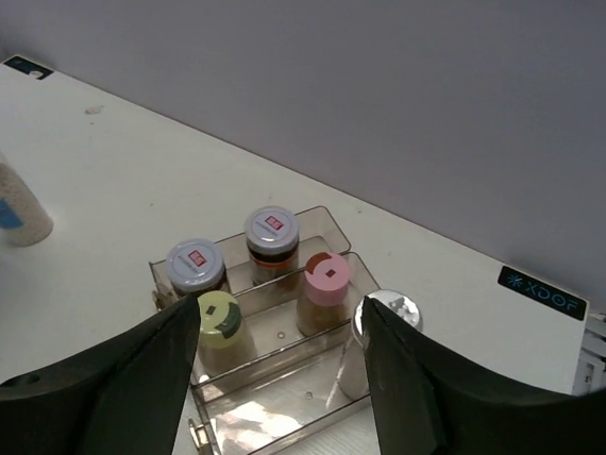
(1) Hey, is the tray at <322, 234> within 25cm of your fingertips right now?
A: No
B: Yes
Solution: A
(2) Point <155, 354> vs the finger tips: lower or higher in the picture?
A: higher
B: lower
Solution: B
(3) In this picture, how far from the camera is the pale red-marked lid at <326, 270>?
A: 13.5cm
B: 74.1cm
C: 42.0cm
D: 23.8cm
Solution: C
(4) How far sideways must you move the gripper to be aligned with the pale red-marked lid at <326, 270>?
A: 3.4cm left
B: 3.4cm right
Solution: B
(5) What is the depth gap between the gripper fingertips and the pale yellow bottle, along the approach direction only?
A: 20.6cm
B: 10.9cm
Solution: B
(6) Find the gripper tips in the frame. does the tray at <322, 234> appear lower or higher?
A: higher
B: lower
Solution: A
